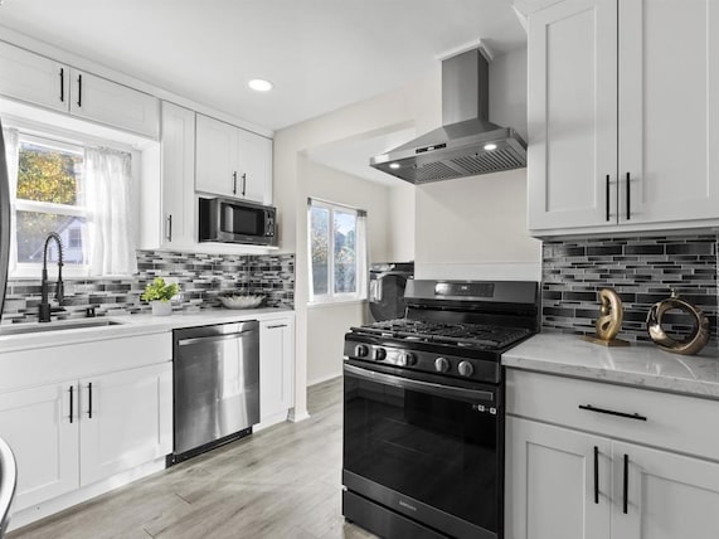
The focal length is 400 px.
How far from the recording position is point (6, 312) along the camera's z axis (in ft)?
7.82

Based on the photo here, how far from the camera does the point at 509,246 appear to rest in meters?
2.23

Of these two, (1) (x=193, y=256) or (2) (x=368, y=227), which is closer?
(1) (x=193, y=256)

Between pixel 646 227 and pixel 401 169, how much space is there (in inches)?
48.5

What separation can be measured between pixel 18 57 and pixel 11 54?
26 millimetres

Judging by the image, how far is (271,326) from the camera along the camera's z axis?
10.3ft

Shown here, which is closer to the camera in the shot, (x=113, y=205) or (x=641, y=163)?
(x=641, y=163)

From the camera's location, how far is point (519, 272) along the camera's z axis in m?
2.18

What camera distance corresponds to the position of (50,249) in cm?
260

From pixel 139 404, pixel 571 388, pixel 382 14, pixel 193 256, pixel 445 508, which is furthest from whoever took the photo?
pixel 193 256

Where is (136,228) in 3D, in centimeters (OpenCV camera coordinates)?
(-160, -30, 296)

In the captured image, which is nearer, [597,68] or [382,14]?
[597,68]

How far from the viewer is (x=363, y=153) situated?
4173mm

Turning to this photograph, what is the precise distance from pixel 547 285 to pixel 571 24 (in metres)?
1.20

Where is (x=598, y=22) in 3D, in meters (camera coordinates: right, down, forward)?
(0.98, -1.01, 1.60)

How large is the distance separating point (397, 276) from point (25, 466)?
11.5 ft

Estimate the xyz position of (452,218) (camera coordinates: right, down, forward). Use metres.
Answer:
(0.58, -0.31, 2.45)

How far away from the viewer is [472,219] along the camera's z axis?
2.37m

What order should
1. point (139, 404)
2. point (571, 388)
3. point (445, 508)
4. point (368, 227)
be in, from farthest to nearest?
point (368, 227) → point (139, 404) → point (445, 508) → point (571, 388)

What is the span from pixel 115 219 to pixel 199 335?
101cm

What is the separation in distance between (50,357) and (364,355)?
61.0 inches

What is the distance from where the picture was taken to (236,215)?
10.0ft

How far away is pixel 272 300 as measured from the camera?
11.7ft
